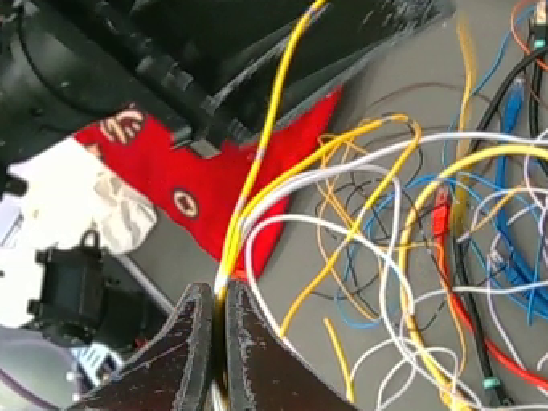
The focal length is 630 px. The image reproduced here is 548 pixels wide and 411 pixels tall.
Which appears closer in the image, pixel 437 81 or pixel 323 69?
pixel 323 69

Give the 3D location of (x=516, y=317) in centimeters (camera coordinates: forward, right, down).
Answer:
(46.6, 17.6, 8.1)

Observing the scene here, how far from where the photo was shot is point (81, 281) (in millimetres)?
574

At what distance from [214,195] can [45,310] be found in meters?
0.186

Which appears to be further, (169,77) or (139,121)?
(139,121)

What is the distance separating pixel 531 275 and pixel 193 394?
0.434m

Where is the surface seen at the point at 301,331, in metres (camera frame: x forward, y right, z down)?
(0.565, 0.024, 0.113)

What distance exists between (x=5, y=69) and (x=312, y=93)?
118 millimetres

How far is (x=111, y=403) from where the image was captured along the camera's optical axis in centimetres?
7.7

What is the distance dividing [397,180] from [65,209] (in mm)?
436

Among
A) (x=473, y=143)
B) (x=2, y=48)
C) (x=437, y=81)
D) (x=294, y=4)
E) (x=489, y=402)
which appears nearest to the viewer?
(x=294, y=4)

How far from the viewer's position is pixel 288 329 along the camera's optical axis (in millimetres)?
573

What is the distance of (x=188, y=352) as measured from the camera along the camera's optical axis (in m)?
0.097

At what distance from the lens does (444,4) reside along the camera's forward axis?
7.41 inches

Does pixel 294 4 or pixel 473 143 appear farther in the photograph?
pixel 473 143

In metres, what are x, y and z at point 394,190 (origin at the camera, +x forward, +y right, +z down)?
(0.560, 0.105, -0.013)

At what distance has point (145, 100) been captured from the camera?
21.5 cm

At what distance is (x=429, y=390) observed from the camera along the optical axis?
0.484m

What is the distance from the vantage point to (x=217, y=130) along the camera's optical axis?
0.218m

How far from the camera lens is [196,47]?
205 mm

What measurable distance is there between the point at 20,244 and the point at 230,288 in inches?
29.97

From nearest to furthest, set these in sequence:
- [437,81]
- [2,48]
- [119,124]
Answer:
[2,48], [437,81], [119,124]

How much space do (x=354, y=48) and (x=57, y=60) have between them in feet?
0.343
